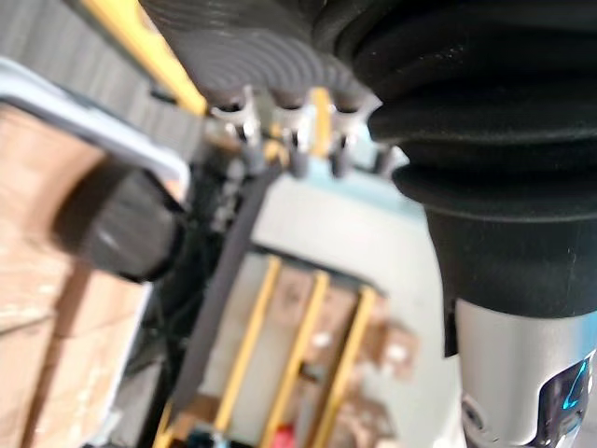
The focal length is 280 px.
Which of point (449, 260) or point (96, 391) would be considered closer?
point (449, 260)

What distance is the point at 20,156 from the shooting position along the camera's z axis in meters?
0.23

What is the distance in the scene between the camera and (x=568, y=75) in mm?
45

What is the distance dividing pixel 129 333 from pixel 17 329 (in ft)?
0.79

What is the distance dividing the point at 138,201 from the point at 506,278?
0.44m

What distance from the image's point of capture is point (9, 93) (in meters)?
0.21

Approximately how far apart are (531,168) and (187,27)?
0.08m

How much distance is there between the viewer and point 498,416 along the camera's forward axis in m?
0.07

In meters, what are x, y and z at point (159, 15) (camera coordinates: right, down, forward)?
(-0.037, -0.054, 0.071)

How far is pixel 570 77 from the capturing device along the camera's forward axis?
0.145 feet

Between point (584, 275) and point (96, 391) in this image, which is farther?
point (96, 391)

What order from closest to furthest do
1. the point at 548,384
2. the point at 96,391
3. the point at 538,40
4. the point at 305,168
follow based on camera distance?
the point at 538,40 < the point at 548,384 < the point at 305,168 < the point at 96,391

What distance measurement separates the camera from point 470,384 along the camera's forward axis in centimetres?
8.4

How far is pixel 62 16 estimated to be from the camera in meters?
0.67

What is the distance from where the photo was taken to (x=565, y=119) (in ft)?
0.14

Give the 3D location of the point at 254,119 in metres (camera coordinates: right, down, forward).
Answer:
(-0.023, -0.046, 0.118)

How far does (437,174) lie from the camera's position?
0.06 meters

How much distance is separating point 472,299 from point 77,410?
60.2cm

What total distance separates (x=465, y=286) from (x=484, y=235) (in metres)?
0.01

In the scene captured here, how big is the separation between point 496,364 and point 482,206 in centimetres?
4.3

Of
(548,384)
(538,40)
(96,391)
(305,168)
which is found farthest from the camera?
(96,391)

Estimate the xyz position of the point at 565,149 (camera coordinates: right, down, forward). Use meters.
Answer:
(0.045, -0.014, 0.050)

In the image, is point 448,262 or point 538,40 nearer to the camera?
point 538,40
